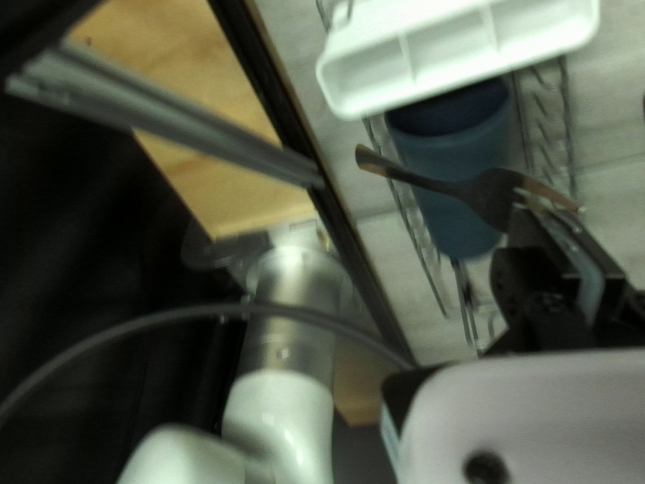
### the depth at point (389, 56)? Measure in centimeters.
29.2 cm

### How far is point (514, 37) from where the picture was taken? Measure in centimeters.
27.3 cm

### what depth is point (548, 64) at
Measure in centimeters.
36.2 cm

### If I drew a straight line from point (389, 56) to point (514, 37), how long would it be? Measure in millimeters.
73 mm

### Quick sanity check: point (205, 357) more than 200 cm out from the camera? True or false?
False

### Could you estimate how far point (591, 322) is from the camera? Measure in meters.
0.118 m

